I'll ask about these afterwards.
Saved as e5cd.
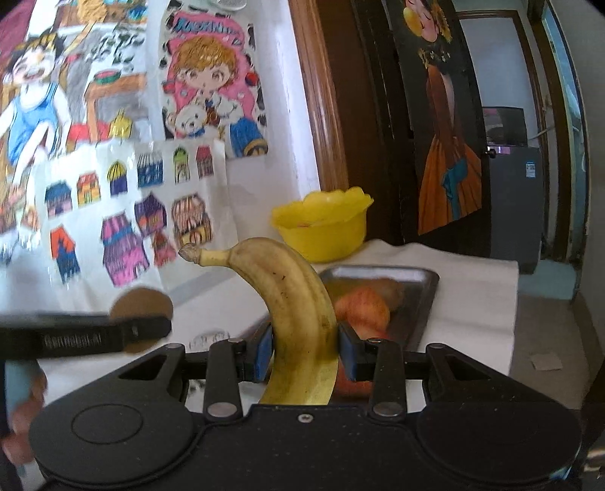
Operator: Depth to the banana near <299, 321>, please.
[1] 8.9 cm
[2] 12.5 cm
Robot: 2
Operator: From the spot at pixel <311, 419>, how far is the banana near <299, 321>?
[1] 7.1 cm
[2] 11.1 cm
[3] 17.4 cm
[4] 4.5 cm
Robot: 1
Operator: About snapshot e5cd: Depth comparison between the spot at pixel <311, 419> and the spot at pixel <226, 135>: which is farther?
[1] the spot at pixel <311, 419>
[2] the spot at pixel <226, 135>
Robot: 2
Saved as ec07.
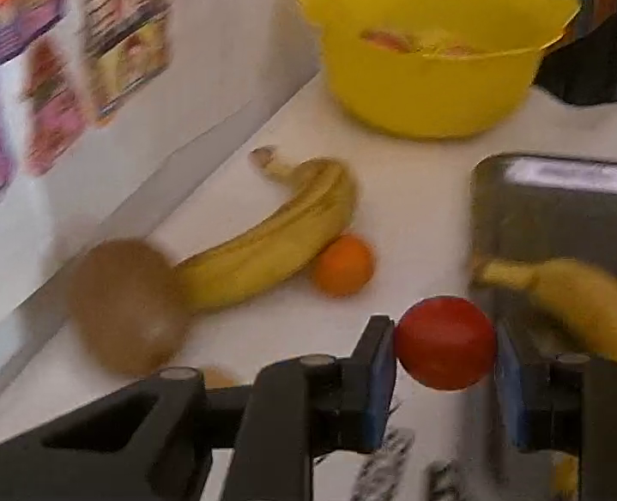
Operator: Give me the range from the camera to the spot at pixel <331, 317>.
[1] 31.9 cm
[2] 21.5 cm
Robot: 1
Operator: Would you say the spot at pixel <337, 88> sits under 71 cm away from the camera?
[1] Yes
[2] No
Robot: 1
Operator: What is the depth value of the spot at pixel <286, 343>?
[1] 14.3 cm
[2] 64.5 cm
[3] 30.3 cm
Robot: 3
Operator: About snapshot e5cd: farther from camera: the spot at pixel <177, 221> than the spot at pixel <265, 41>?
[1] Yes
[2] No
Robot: 2
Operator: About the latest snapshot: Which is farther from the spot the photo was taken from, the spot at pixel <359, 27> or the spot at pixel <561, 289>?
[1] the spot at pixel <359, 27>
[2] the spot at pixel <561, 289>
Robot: 1
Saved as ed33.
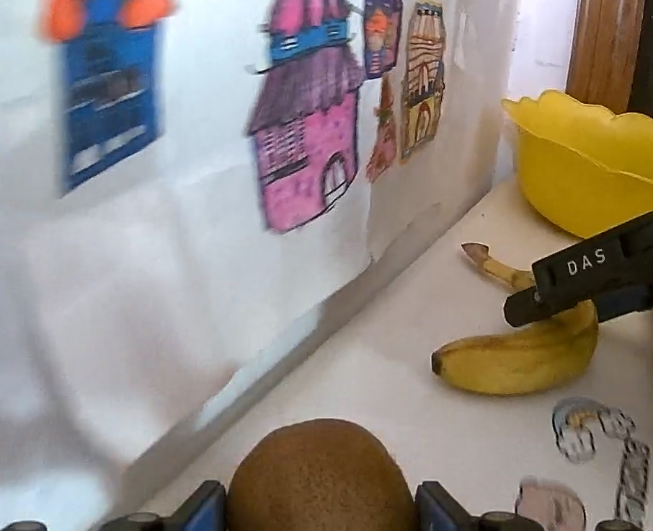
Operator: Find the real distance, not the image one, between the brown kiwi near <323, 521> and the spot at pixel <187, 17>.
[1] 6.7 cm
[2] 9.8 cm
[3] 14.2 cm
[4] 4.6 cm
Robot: 3
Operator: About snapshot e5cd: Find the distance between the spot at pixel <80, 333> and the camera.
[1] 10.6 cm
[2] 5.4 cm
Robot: 1
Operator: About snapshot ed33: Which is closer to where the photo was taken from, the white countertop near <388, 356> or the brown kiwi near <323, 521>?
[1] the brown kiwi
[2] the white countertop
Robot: 1
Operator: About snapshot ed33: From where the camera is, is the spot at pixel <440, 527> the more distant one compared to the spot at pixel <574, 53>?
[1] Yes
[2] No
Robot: 2
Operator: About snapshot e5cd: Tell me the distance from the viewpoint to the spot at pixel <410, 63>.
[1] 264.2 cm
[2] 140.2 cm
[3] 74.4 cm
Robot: 3
